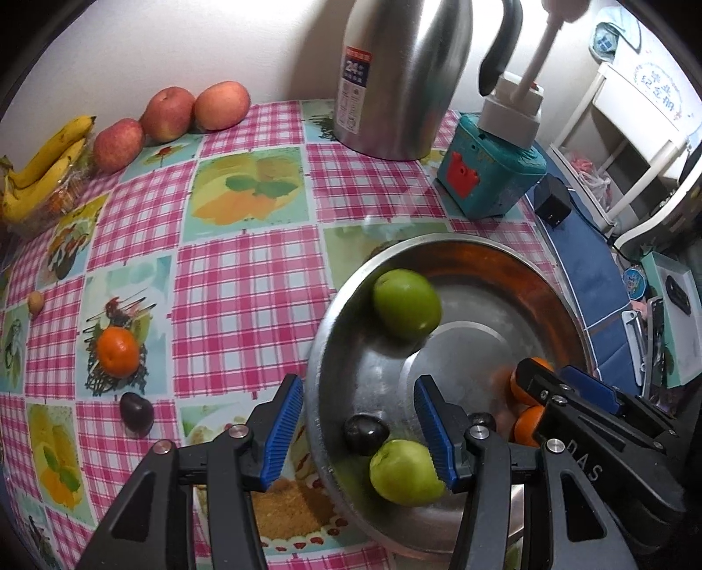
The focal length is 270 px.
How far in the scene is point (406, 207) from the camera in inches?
9.27

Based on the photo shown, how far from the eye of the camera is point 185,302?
0.573 ft

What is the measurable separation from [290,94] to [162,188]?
22.9 cm

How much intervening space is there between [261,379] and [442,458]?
0.130 metres

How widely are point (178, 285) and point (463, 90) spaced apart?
1.649 feet

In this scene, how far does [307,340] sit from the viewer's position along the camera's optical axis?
0.589ft

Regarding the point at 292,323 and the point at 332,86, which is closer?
the point at 292,323

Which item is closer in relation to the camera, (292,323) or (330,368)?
(330,368)

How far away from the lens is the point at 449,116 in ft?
1.090

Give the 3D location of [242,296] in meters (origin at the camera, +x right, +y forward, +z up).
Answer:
(-0.082, 0.184, 0.009)

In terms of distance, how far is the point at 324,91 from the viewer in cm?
29.8

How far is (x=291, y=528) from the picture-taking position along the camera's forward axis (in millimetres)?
130

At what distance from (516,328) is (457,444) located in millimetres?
177

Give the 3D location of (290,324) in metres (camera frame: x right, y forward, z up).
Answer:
(-0.045, 0.182, -0.011)

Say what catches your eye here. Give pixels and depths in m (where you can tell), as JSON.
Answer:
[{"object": "steel thermos", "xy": [395, 75]}, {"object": "small brown fruit", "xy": [35, 303]}, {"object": "teal box", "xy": [492, 171], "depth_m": 0.185}, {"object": "steel bowl", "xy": [327, 333], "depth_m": 0.149}, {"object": "dark plum", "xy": [365, 434], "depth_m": 0.143}]

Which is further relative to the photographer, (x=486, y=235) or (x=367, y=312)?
(x=486, y=235)

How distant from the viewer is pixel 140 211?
196mm

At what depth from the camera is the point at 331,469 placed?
0.123m
